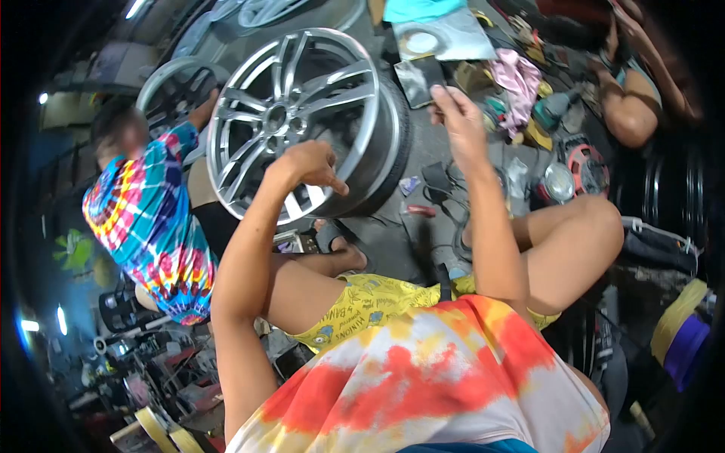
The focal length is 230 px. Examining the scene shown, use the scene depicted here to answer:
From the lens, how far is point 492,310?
0.286 metres

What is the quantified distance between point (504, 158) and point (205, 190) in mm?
973

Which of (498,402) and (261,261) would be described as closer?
(498,402)

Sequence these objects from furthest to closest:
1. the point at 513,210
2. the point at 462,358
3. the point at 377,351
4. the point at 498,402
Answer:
the point at 513,210, the point at 377,351, the point at 462,358, the point at 498,402

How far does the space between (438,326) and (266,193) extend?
274mm

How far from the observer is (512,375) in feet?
0.572

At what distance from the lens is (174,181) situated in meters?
0.486

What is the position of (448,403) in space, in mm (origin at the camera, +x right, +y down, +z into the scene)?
(70, 147, 155)

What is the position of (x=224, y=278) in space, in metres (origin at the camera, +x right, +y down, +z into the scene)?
(-0.190, 0.056, 0.259)

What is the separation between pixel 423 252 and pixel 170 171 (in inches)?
32.80

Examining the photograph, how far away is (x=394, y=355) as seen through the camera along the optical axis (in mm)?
236

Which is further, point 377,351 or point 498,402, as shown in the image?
point 377,351

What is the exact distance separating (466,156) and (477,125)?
0.049m

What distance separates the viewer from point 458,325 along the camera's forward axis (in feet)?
0.919

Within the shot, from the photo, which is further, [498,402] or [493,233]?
[493,233]

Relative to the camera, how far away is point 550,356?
0.527 ft

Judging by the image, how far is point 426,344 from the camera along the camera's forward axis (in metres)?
0.238

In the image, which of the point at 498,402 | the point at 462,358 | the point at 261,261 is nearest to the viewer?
the point at 498,402

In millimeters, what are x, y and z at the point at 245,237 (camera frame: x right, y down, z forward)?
(-158, 2, 267)

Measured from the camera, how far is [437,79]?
26.1 centimetres

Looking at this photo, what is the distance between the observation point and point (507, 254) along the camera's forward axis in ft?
0.973

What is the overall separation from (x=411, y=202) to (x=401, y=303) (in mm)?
354

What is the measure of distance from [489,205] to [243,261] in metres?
0.342
